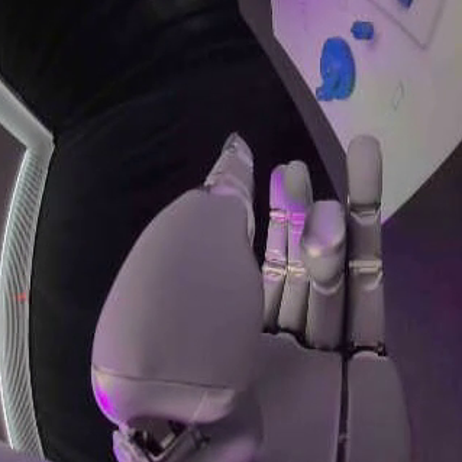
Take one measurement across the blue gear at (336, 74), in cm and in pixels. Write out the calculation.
Physical size ~ 5.8 cm
Edge pixels: (334, 99), (341, 39)
Size in the image = sqrt((341 - 334)**2 + (99 - 39)**2) = 60 px
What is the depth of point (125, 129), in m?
0.90
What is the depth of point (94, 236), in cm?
76.3
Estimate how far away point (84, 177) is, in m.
0.91
